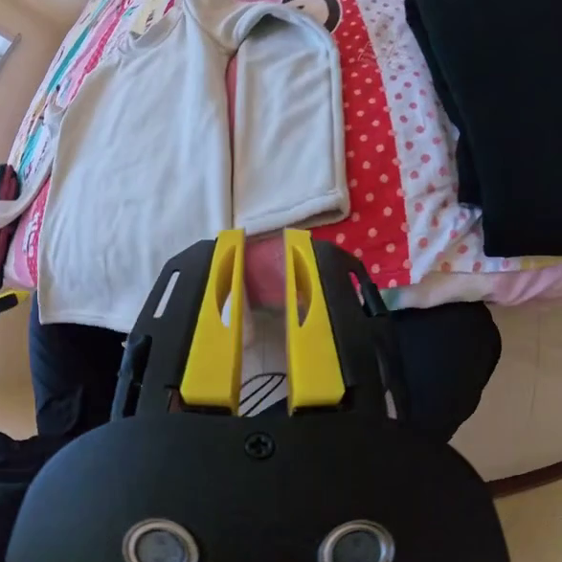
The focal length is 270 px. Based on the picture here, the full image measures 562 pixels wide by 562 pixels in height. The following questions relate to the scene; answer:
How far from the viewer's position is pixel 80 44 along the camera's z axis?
0.676m

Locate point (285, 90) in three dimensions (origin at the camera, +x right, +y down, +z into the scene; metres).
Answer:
(0.011, -0.236, 0.284)

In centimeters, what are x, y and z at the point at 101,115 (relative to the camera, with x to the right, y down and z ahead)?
(-39.7, -35.7, 43.7)

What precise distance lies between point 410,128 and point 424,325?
0.207m

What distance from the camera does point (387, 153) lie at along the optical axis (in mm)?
248

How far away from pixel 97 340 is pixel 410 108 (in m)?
0.703

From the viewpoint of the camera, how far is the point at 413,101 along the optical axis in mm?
242

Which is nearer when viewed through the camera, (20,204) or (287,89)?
(287,89)

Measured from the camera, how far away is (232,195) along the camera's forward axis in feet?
0.991

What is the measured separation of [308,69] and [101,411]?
27.04 inches

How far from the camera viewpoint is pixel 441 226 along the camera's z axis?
22.8cm

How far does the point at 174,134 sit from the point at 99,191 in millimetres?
190

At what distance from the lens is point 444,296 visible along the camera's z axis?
0.790 ft

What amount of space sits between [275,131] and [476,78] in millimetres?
225

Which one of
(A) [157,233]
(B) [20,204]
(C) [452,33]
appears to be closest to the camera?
(C) [452,33]

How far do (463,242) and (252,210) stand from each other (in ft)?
0.727

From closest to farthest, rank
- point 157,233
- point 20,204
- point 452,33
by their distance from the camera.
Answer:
1. point 452,33
2. point 157,233
3. point 20,204

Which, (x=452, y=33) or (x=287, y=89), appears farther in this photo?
(x=287, y=89)

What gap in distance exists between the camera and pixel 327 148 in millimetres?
258

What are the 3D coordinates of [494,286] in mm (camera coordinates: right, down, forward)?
(207, 13, 219)

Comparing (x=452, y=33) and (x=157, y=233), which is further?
(x=157, y=233)

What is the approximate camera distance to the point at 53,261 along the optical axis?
454mm

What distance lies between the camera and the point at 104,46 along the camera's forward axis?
1.831 feet
